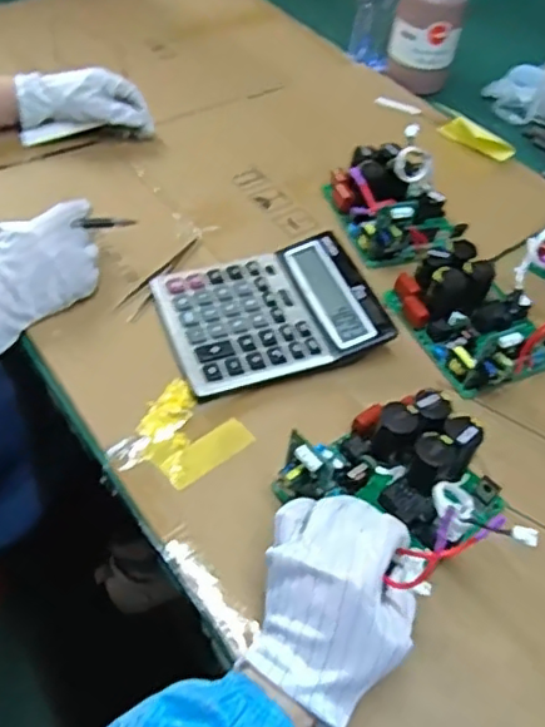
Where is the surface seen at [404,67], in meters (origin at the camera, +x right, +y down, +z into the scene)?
(0.189, -0.426, 1.006)

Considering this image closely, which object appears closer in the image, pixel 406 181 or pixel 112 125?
pixel 406 181

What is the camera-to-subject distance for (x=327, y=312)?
0.647 m

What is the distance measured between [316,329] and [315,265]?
0.079m

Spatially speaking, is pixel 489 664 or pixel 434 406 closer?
pixel 489 664

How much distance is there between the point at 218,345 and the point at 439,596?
26.2 cm

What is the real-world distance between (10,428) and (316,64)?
0.666 m

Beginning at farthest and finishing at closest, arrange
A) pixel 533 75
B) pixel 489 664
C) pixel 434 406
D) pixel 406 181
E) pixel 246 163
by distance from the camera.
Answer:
1. pixel 533 75
2. pixel 246 163
3. pixel 406 181
4. pixel 434 406
5. pixel 489 664

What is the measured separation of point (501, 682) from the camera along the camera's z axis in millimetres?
489

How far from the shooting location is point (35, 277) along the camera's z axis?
60.9 centimetres

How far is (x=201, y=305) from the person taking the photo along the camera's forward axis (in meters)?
0.647

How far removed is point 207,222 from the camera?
75.4cm

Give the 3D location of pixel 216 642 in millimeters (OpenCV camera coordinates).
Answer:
(-37, 184, 485)

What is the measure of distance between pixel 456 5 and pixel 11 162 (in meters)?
0.608

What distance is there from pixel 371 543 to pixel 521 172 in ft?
1.908

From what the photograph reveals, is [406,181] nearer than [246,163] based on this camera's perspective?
Yes

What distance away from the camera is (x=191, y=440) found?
1.884 feet

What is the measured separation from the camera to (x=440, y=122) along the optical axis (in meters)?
0.919

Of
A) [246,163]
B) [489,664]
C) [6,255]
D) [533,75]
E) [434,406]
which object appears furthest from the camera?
[533,75]

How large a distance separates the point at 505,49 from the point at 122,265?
77.2 centimetres

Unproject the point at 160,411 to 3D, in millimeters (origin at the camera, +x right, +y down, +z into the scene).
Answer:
(-91, 39, 584)

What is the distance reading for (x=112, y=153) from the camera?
82.1 cm

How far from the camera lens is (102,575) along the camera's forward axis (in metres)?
0.974
